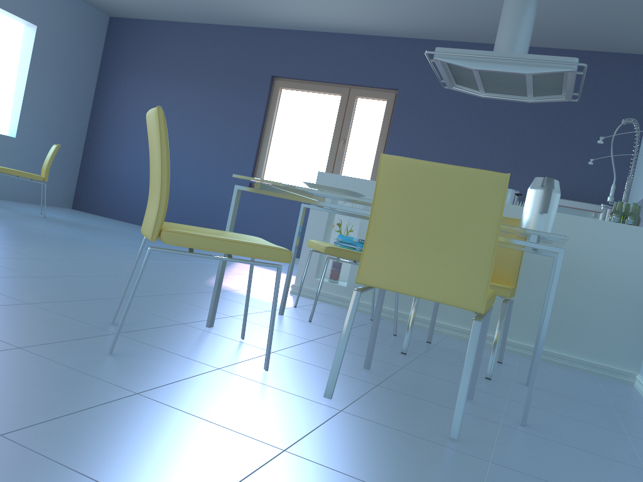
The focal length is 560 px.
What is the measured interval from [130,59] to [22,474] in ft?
22.6

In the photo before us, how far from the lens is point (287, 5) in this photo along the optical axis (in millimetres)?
5462

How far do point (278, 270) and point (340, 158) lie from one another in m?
4.33

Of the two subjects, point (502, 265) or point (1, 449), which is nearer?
point (1, 449)

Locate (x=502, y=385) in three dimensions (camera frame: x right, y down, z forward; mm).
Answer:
(710, 570, 2191)

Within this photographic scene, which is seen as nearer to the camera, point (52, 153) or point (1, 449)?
point (1, 449)

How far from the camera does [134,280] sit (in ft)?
9.26

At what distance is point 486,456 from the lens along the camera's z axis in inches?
53.9

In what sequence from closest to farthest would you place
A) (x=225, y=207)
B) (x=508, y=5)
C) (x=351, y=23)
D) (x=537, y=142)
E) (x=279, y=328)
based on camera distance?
1. (x=279, y=328)
2. (x=508, y=5)
3. (x=537, y=142)
4. (x=351, y=23)
5. (x=225, y=207)

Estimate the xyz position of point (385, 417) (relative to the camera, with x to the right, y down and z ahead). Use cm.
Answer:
(17, 48, 151)

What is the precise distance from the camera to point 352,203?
2.17 meters

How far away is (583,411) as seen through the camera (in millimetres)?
2048

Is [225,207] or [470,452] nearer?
[470,452]

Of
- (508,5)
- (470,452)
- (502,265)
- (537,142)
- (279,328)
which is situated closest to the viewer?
(470,452)

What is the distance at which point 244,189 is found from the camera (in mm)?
2090

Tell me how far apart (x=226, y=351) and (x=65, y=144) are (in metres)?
5.99

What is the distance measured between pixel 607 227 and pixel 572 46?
2772 mm

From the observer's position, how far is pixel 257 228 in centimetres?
616

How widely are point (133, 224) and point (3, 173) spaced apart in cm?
166

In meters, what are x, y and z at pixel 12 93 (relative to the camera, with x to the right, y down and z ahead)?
(-3.48, -1.66, 6.28)

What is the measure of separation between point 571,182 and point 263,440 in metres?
4.60

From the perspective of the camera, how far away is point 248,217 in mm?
6203

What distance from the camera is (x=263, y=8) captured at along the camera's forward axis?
5665 millimetres
